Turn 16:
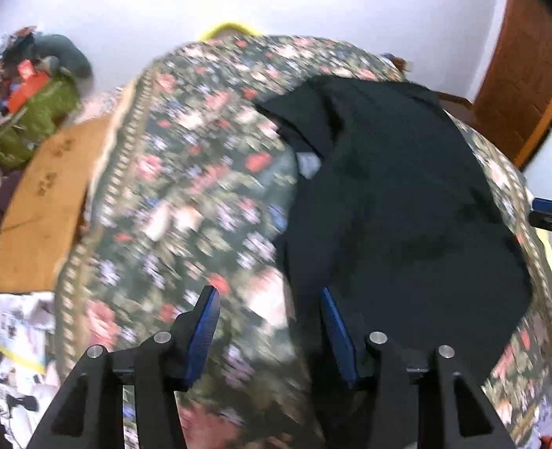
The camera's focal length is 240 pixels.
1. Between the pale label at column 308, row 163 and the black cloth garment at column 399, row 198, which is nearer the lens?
the black cloth garment
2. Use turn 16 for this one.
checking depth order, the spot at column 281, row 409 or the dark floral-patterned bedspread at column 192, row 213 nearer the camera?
the spot at column 281, row 409
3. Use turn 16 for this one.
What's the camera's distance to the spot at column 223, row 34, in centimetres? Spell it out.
one hundred one centimetres
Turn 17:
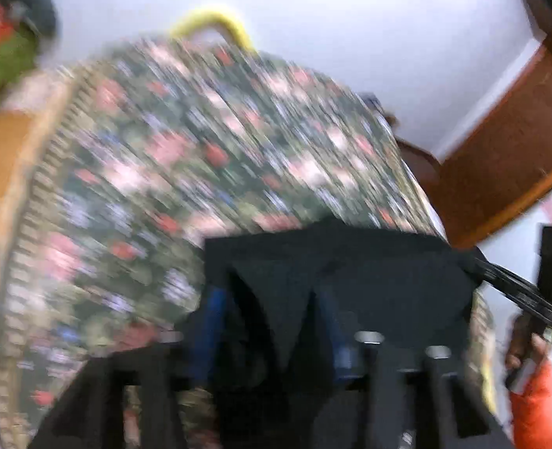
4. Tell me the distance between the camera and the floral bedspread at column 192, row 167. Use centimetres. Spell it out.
thirty-one centimetres
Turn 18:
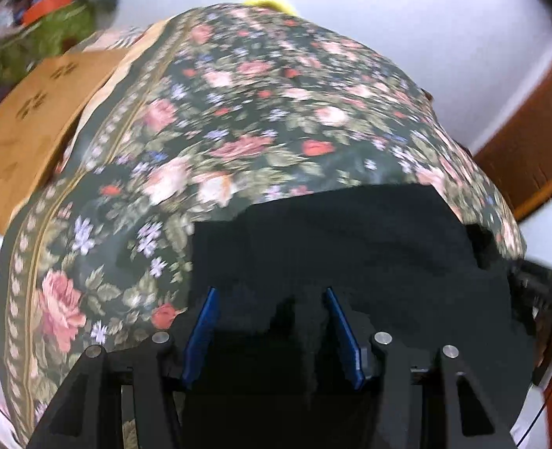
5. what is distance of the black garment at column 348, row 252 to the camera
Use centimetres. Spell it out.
thirteen centimetres
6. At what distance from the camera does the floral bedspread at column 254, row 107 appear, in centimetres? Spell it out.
twenty-eight centimetres
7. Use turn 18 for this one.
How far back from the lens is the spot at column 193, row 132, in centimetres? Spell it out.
twenty-seven centimetres
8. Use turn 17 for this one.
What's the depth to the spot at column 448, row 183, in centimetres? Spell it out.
one hundred seventy-eight centimetres
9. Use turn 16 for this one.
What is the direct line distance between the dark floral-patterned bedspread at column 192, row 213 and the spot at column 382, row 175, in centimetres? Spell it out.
nineteen centimetres
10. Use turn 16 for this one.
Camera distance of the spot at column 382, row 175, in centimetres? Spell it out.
twenty-one centimetres
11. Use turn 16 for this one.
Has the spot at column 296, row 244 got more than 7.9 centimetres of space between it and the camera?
yes
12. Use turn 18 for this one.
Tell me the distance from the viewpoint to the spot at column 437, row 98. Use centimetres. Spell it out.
one hundred thirty-four centimetres
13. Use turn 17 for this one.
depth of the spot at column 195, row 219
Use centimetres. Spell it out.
twenty-four centimetres
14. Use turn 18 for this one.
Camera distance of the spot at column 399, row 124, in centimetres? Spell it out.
twenty-five centimetres
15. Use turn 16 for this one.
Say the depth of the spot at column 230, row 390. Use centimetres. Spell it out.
thirteen centimetres
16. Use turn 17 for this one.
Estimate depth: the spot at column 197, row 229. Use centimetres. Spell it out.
twenty-three centimetres
